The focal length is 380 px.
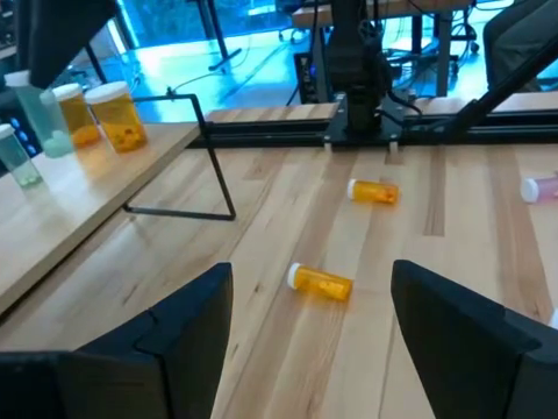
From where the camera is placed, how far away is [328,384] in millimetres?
315

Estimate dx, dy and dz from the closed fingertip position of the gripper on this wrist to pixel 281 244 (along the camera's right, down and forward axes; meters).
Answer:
(-0.006, 0.024, 0.362)

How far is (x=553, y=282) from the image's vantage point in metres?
0.35

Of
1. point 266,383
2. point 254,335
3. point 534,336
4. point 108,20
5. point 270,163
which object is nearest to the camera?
point 534,336

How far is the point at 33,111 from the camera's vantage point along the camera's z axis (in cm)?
27.5

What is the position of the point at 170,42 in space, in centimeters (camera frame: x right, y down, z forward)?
(-132.6, -203.2, 457.2)

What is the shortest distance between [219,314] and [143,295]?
0.39 meters

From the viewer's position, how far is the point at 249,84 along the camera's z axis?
3437mm

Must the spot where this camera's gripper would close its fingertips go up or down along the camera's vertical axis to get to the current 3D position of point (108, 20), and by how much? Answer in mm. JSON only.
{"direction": "up", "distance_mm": 151}

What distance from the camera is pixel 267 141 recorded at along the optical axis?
0.70m

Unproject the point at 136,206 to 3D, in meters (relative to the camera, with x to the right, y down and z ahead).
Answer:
(-0.234, -0.005, 0.616)

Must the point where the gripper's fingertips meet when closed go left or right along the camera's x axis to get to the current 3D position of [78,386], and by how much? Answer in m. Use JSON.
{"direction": "left", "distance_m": 0.030}

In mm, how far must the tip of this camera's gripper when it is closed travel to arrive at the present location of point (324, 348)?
259

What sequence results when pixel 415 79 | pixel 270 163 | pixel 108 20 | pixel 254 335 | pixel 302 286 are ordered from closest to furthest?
pixel 108 20 < pixel 254 335 < pixel 302 286 < pixel 270 163 < pixel 415 79

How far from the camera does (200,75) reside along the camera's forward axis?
3.91 metres

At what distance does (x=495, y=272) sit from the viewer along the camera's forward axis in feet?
1.24

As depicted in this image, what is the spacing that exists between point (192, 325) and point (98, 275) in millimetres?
477

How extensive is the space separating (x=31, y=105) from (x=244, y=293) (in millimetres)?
264

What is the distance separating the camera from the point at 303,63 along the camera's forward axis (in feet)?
8.40

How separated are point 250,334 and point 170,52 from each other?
4.97 meters

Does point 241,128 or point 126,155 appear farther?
point 241,128

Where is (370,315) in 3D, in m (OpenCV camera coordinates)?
(0.088, 0.103, 0.363)

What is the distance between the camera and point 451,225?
1.459 feet

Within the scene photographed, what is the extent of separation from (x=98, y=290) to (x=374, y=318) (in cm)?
33.5

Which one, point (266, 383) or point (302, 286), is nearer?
point (266, 383)

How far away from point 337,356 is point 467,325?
11.30 inches
